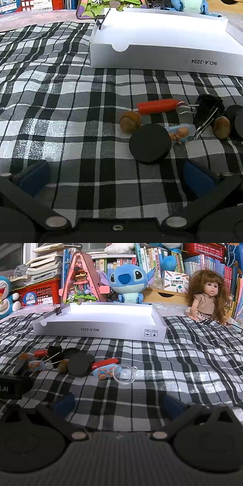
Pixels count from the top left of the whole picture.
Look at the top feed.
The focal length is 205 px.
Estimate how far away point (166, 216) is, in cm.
11.9
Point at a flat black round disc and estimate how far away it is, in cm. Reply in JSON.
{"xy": [150, 142], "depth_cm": 15.2}
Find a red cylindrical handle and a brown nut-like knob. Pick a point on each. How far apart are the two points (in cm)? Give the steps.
Red cylindrical handle: pixel (156, 106), depth: about 19.8 cm
Brown nut-like knob: pixel (130, 120), depth: about 17.7 cm
Gap across the image: about 3.0 cm
Depth gap = 19.8 - 17.7 = 2.1 cm
Straight-line distance = sqrt(gap across the image^2 + depth gap^2) = sqrt(3.0^2 + 2.1^2) = 3.7 cm
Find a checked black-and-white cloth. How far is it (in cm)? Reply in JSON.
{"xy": [23, 105], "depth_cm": 19.9}
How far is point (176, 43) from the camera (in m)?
0.327
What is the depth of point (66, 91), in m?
0.219
